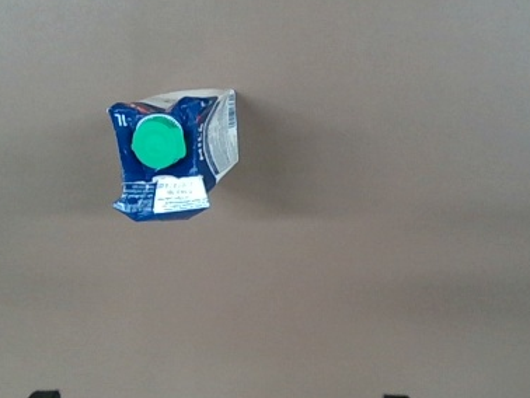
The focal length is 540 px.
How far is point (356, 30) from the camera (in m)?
0.505
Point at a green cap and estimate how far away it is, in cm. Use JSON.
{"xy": [157, 142], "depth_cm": 33.7}
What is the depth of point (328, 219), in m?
0.552
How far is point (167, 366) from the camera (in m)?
0.601
